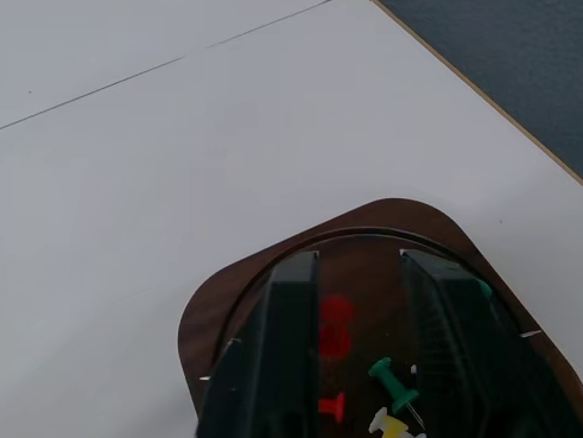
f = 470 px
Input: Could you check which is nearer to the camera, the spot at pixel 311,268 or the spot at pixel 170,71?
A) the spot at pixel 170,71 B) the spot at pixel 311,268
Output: B) the spot at pixel 311,268
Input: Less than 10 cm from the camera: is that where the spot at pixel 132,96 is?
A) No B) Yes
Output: A) No
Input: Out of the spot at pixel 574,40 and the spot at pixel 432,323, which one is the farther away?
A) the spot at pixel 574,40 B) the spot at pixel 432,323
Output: A) the spot at pixel 574,40
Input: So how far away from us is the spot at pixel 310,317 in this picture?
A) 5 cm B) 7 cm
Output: B) 7 cm
